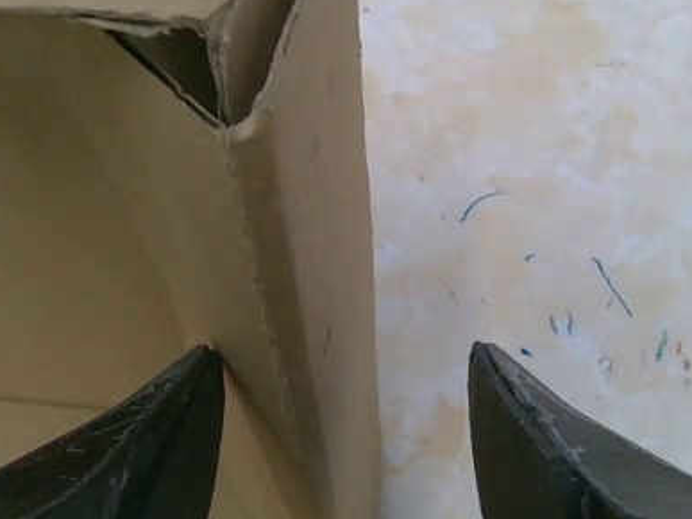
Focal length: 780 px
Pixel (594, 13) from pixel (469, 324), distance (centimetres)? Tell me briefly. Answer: Going straight from pixel (594, 13) to pixel (469, 324) covers 15.3 cm.
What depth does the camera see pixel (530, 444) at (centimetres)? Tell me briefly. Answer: Pixel (530, 444) has a depth from the camera of 10.0 cm.
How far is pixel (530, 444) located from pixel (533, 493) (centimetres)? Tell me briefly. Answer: As the crow flies, pixel (530, 444) to pixel (533, 493) is 0.6 cm.
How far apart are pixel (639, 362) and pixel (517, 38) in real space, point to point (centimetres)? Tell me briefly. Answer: Between pixel (639, 362) and pixel (517, 38), the distance is 14.5 cm.
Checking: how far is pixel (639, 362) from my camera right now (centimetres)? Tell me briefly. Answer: From the lens, pixel (639, 362) is about 24.7 cm away.
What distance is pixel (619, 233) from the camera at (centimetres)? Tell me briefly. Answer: Measured from the camera, pixel (619, 233) is 27.0 cm away.
